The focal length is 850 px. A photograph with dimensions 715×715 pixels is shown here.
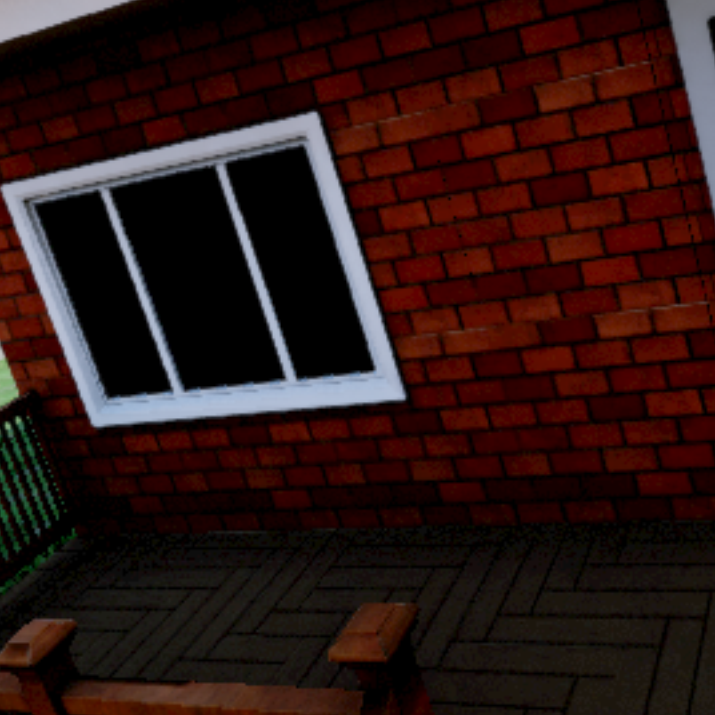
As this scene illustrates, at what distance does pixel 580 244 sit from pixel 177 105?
2.02m

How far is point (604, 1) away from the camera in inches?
115

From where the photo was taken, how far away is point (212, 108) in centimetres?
404

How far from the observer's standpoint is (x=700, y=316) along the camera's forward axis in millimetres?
3305

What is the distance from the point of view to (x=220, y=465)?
5.05 meters

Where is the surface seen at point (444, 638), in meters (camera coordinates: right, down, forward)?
(0.39, 1.08, 3.75)

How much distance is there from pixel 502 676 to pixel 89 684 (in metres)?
1.48

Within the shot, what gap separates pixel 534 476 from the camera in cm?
407

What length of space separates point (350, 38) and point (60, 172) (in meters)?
1.85

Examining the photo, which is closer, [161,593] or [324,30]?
[324,30]

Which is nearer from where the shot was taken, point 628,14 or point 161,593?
point 628,14

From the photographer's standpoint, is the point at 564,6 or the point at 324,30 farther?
the point at 324,30

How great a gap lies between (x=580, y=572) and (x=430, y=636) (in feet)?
2.14

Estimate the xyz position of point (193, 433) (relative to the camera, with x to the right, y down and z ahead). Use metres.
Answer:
(-0.81, 0.34, 5.05)

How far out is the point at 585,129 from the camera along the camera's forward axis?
319 cm

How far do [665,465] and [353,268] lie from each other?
1.64 m

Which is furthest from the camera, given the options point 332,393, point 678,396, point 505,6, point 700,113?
point 332,393

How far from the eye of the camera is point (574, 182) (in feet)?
10.9

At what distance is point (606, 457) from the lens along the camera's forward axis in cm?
383

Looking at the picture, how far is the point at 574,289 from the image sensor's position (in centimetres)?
353

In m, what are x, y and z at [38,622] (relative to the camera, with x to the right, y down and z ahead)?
(-0.78, 0.64, 2.70)

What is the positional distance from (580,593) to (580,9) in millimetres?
2344

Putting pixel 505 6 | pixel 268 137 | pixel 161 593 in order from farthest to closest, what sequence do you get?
pixel 161 593 → pixel 268 137 → pixel 505 6
